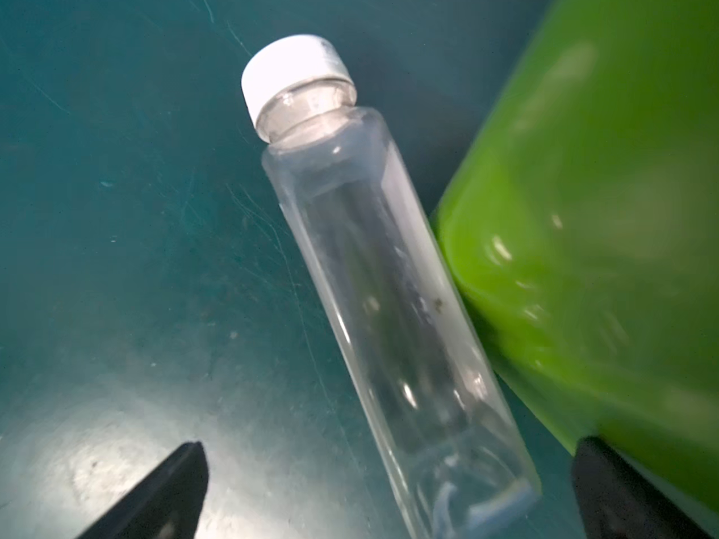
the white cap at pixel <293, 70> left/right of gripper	left
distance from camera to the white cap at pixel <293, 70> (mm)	132
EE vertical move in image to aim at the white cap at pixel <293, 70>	up
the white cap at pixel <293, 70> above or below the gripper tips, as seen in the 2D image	above
